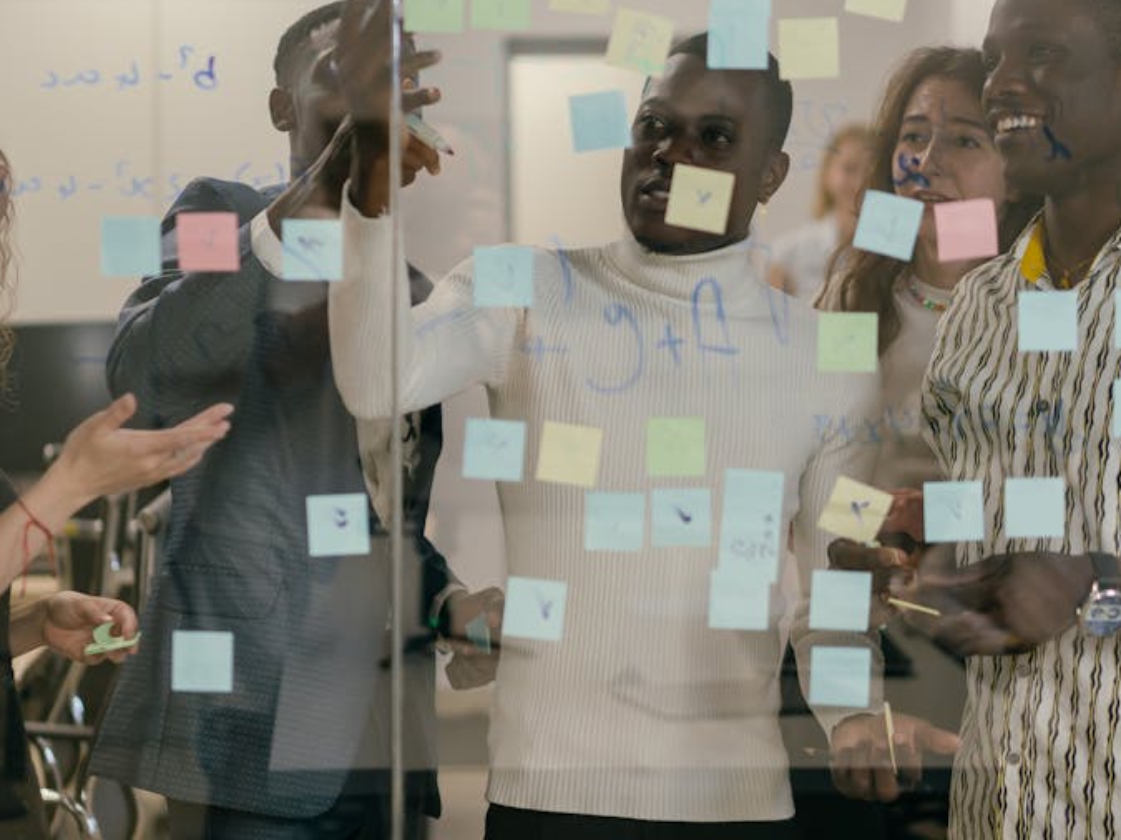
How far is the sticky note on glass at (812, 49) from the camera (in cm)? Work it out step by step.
Opposite edges: (776, 49), (840, 49)
True size ≈ 8.1 cm
Size in pixels = 840 - 776 = 64 px
Focal length ≈ 1610 px
Distance from the camera = focal length * true size / size in pixels = 1610 * 8.1 / 64 = 203.8 cm
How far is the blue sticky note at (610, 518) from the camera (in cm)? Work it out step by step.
Opposite edges: (584, 521), (645, 521)
True size ≈ 7.7 cm
Size in pixels = 645 - 584 = 61 px
Distance from the camera = focal length * true size / size in pixels = 1610 * 7.7 / 61 = 203.2 cm
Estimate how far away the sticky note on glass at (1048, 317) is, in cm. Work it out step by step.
Opposite edges: (1050, 290), (1050, 352)
True size ≈ 7.7 cm
Size in pixels = 352 - 290 = 62 px
Distance from the camera = focal length * true size / size in pixels = 1610 * 7.7 / 62 = 200.0 cm
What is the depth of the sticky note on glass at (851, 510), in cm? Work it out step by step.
Opposite edges: (826, 501), (883, 524)
True size ≈ 7.9 cm
Size in pixels = sqrt((883 - 826)^2 + (524 - 501)^2) = 61 px
Distance from the camera = focal length * true size / size in pixels = 1610 * 7.9 / 61 = 208.5 cm
